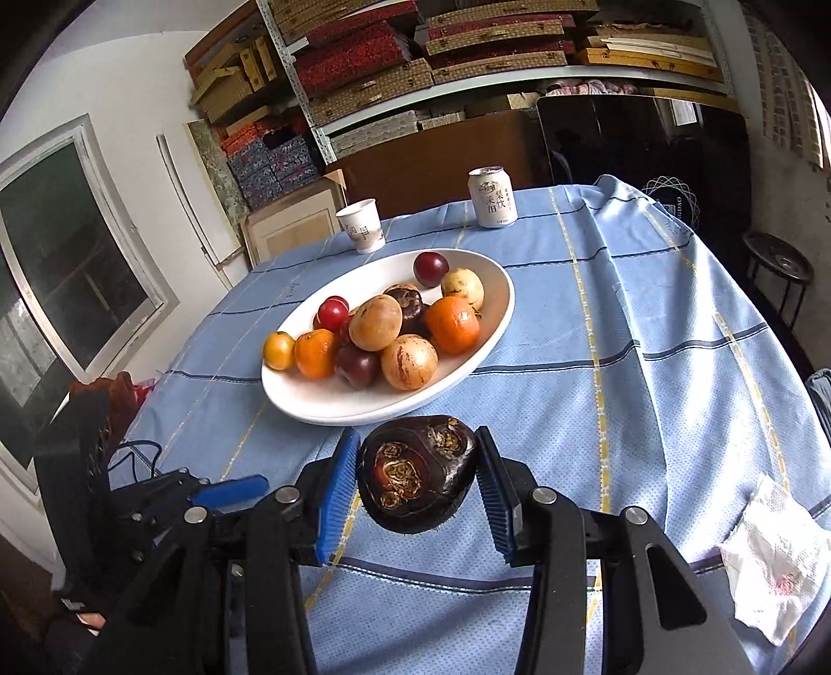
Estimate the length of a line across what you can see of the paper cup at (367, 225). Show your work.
Physical size ≈ 6.0 cm
Opposite edges: (347, 233), (381, 221)
Size in pixels = √((381 - 347)² + (233 - 221)²) = 36 px
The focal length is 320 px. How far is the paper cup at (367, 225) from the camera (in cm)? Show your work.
Depth = focal length × physical size / size in pixels = 320 × 6.0 / 36 = 53.3 cm
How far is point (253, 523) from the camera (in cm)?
6.2
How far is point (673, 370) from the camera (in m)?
0.182
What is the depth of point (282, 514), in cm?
6.8
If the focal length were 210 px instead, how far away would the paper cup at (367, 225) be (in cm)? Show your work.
Depth = focal length × physical size / size in pixels = 210 × 6.0 / 36 = 35.0 cm
